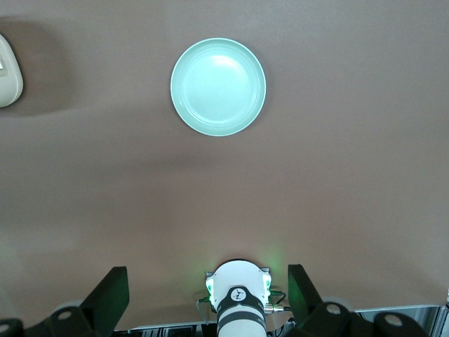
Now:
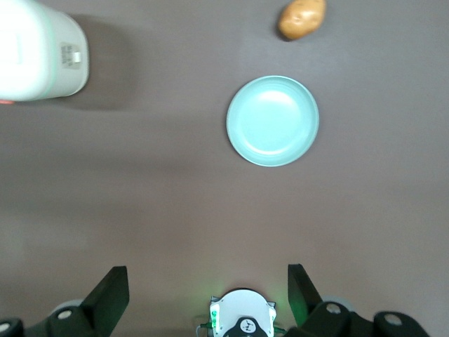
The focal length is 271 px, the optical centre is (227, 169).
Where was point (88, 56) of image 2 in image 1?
[14, 60]
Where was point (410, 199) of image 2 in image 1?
[384, 141]
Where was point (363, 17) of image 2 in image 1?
out of view
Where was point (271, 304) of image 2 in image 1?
[265, 269]
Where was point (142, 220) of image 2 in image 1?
[119, 211]
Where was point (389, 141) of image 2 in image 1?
[349, 83]
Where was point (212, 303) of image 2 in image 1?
[208, 278]
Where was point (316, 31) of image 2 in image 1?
out of view
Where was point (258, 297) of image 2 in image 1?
[250, 265]
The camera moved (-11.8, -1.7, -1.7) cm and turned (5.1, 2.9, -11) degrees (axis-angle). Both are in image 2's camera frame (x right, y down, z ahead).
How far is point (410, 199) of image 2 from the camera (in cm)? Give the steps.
In image 1: (384, 141)
Lens distortion: small
Corrected for the turn = (384, 141) rotated by (-5.1, -2.9, 11) degrees = (366, 194)
Disparity in x = 366 - 410 = -44 px
Pixels from centre = 366 - 227 = 139 px
Depth = (focal length * move right - pixels from centre * move ahead) / disparity = (271 * (-11.8) - 139 * (-1.7)) / (-44) = (-3197.8 - (-236.3)) / (-44) = -2961.5 / (-44) = 67.3 cm
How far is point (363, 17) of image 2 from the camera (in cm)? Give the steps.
In image 1: out of view, so can't triangulate
Depth by eye: about 54.6 cm
